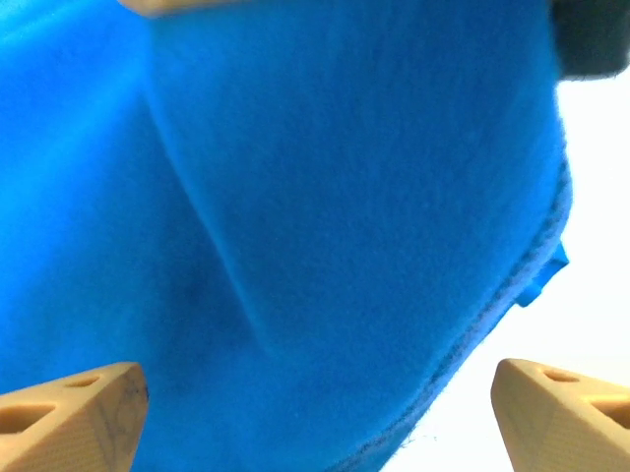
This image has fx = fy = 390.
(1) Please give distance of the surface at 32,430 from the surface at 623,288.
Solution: 20.4 cm.
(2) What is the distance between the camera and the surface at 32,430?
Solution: 6.3 cm.
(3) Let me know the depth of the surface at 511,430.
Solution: 8.7 cm.
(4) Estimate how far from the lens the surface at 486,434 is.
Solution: 15.1 cm.
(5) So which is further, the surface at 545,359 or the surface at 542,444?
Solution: The surface at 545,359.
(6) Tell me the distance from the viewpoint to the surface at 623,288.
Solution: 16.3 cm.
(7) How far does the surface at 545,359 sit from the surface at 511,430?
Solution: 8.7 cm.
